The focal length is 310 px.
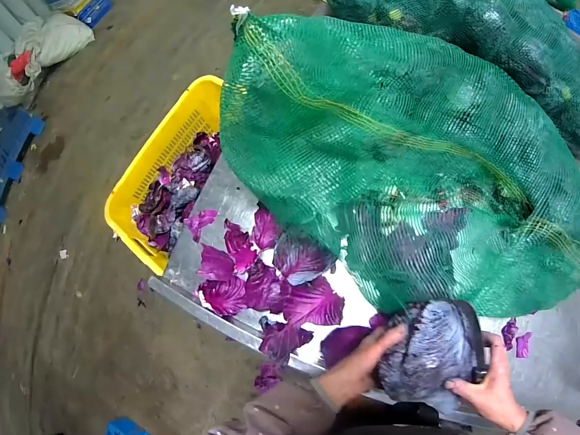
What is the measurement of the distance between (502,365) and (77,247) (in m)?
2.04

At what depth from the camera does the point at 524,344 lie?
395mm

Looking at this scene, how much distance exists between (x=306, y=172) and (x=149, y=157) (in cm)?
71.4

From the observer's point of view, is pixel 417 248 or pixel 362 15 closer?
pixel 417 248

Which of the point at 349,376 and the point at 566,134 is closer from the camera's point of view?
the point at 349,376

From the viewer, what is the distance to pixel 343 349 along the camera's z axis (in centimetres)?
44.6

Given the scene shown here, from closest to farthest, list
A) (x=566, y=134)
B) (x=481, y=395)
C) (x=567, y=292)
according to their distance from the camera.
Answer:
(x=481, y=395)
(x=567, y=292)
(x=566, y=134)

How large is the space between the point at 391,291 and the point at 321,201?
170mm

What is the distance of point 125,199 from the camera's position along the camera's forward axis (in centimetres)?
90.8

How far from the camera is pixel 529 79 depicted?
0.39 m

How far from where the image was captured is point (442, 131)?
0.44m

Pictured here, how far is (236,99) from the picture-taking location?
1.240 feet

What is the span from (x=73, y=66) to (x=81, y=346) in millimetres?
2274

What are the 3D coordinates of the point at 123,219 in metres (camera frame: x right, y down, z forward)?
(-0.557, 0.010, 0.914)

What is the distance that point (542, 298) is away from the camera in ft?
1.21

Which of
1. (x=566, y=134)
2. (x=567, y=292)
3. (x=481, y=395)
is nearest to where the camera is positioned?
(x=481, y=395)

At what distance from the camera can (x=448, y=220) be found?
46.9 cm

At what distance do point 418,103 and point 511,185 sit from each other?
0.708 feet

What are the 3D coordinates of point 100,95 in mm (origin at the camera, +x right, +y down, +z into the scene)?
(-1439, -890, 1832)

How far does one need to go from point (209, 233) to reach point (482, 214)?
1.638ft

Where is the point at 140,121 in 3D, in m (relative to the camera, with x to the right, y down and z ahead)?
(-0.922, -0.574, 1.645)

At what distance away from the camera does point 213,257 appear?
0.50 m

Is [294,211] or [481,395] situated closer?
[481,395]
